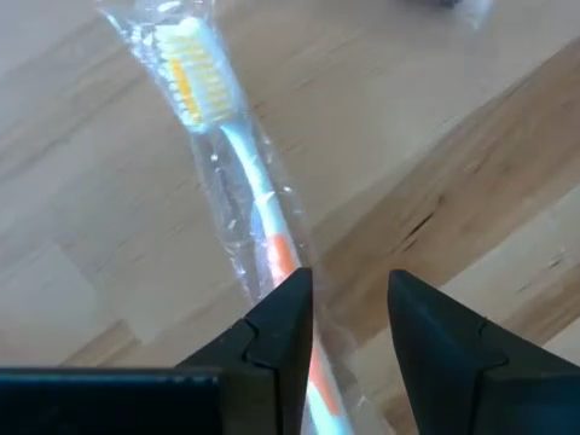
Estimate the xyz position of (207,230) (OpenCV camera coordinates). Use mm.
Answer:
(-26, 4, 125)

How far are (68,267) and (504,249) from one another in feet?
0.478

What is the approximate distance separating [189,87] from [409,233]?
0.085 m

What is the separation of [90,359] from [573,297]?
0.172m

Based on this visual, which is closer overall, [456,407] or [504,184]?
[456,407]

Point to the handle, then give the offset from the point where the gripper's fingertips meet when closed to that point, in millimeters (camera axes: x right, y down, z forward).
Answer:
[276, 256], offset (-21, -8, 18)

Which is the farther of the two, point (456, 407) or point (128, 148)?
point (128, 148)

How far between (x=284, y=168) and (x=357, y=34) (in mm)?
48

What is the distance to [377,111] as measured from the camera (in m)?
0.126

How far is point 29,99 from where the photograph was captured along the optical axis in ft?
0.382

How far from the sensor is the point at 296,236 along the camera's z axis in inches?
5.03

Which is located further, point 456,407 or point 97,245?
point 97,245

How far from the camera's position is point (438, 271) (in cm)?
13.5

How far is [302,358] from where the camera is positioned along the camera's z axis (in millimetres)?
81

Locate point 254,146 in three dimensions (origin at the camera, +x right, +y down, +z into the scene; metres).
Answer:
(-0.011, -0.022, 0.123)

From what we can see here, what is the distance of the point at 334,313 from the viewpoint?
0.133 metres

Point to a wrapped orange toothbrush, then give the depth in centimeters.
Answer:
(231, 157), 12.3 centimeters

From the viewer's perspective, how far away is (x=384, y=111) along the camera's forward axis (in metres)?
0.126

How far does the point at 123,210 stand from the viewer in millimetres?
122
